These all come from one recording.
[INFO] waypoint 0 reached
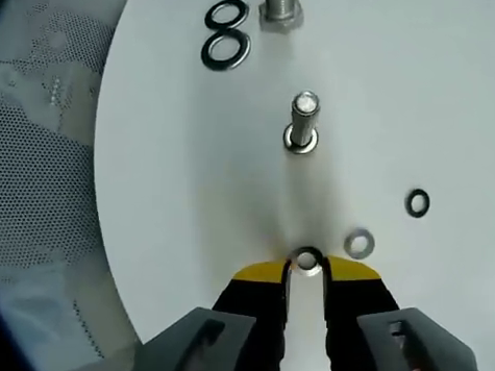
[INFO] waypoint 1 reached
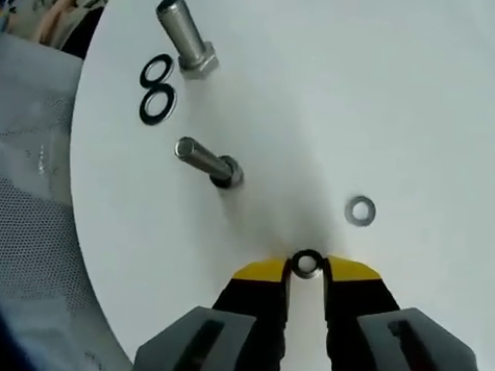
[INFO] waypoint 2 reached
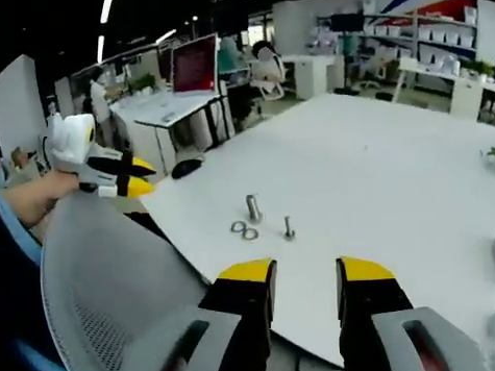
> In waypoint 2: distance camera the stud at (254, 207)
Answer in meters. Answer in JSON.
{"result_m": 0.459}
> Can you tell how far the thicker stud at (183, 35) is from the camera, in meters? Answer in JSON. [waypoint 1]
{"result_m": 0.112}
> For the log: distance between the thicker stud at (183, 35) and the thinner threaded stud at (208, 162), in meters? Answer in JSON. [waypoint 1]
{"result_m": 0.089}
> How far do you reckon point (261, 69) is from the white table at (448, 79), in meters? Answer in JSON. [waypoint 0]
{"result_m": 0.144}
